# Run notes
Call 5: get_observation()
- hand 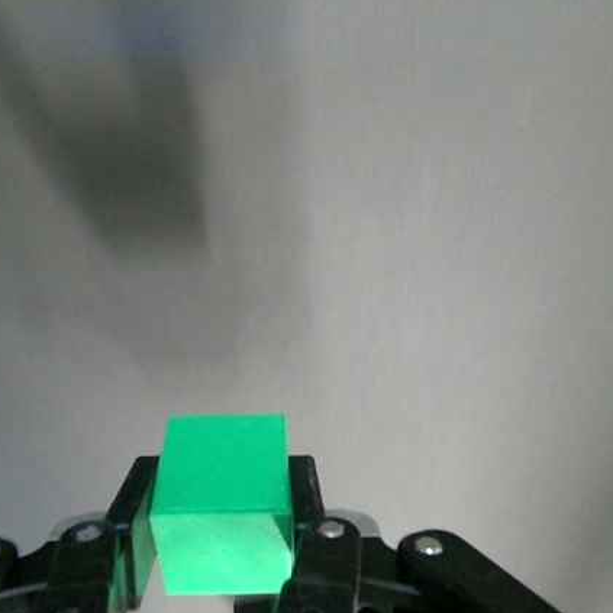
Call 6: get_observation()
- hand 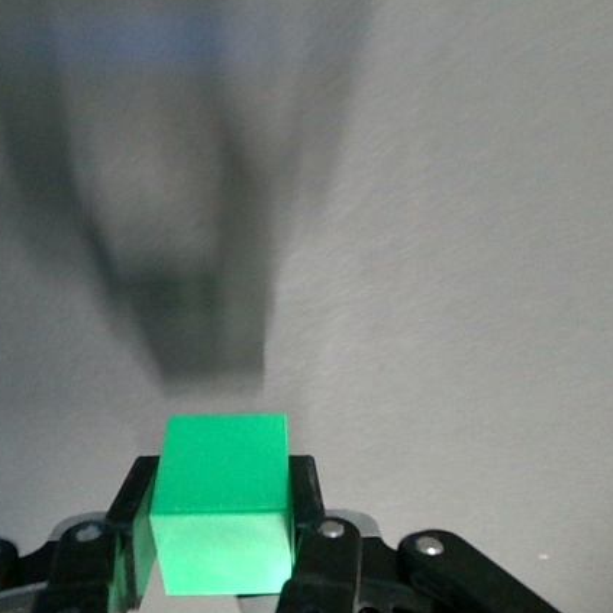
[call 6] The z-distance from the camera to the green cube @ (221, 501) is 5 inches.
